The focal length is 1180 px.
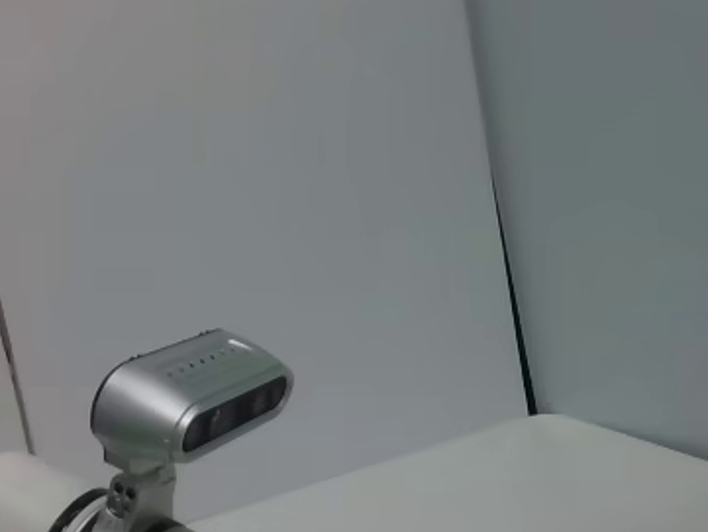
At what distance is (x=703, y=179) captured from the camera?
76.7cm

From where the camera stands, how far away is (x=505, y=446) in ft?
3.116

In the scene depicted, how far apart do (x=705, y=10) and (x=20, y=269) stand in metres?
0.488

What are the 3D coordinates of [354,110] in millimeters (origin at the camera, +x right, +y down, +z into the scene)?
(0, -121, 928)

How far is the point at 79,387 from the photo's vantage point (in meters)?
0.864

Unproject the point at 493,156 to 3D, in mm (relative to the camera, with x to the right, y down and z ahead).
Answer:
(116, -92, 983)

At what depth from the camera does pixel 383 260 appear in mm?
950

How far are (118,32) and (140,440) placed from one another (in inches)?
17.67

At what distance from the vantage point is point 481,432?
39.28 inches

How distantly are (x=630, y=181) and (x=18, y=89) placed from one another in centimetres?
42.9

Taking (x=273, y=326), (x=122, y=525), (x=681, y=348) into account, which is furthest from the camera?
(x=273, y=326)

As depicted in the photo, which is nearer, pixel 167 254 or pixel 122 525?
pixel 122 525

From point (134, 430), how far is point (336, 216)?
18.55 inches

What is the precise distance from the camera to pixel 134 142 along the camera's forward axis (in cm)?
86.2

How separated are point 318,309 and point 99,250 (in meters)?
0.175

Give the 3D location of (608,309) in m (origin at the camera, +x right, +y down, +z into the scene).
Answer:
(0.195, 0.033, 0.898)

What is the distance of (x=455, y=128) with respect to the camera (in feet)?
3.170

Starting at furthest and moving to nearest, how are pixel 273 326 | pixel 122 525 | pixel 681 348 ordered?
1. pixel 273 326
2. pixel 681 348
3. pixel 122 525

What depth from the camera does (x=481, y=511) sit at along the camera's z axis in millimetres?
813

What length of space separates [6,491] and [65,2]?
43.0 centimetres

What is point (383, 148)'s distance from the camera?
0.941 m

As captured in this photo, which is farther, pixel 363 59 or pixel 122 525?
pixel 363 59

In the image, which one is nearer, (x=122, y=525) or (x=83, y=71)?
(x=122, y=525)
